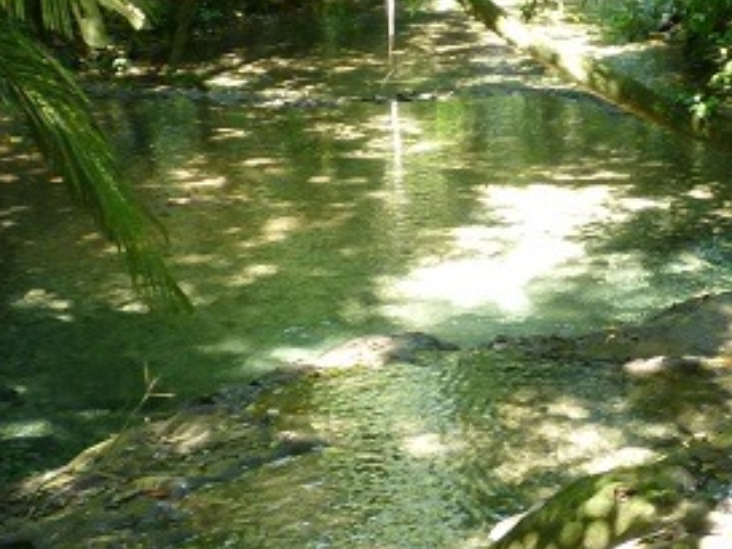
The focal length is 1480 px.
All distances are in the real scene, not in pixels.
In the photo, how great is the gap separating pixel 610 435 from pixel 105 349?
2951 millimetres

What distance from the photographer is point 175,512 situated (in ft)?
18.6

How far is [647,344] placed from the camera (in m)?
7.17

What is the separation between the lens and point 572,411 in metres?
6.39

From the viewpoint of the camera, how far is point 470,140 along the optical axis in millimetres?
12485

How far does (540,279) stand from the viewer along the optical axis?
859cm

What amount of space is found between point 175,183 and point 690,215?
154 inches

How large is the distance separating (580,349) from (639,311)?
0.83m

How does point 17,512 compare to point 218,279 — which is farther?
point 218,279

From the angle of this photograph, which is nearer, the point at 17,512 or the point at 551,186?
the point at 17,512

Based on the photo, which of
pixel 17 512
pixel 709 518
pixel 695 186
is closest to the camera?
pixel 709 518

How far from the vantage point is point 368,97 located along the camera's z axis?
1452 centimetres

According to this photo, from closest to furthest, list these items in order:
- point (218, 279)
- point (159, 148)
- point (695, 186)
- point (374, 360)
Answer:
point (374, 360), point (218, 279), point (695, 186), point (159, 148)

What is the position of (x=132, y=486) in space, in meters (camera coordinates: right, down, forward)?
(-0.95, 0.86, 5.98)

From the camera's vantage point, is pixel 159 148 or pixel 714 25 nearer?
pixel 714 25

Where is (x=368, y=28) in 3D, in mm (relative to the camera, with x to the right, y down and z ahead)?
(33, -3190, 19154)

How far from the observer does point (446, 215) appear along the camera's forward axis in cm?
1008

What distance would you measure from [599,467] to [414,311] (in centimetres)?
300

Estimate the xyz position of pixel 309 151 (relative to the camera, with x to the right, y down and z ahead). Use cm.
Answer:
(-47, -103, 1236)

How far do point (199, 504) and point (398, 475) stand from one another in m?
0.79

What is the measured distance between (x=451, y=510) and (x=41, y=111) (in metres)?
2.14

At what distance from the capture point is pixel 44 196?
1103 centimetres

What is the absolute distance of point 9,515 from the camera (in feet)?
19.5
